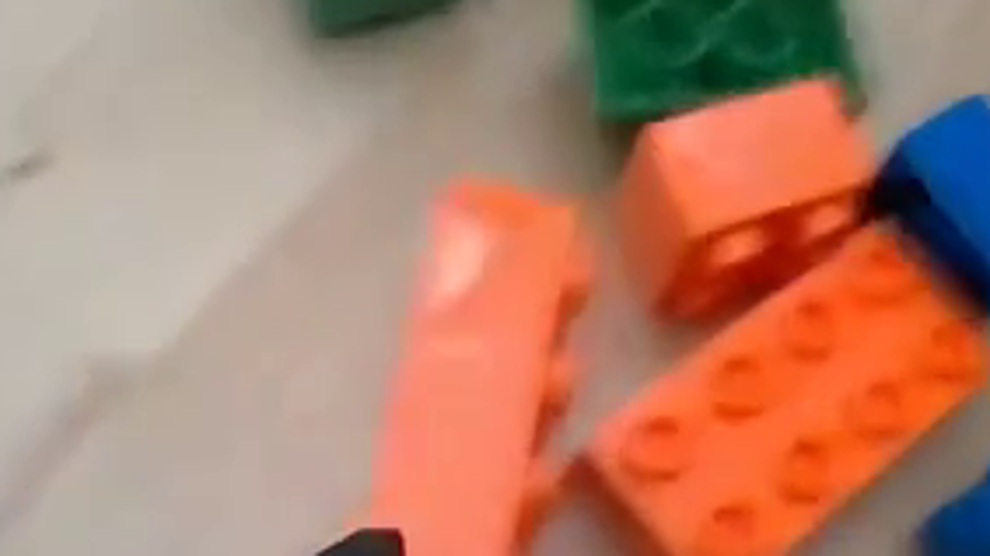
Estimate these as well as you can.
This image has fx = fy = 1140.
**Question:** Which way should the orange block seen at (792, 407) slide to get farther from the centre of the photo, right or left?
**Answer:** right

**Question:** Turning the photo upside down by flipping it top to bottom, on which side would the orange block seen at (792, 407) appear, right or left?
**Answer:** right

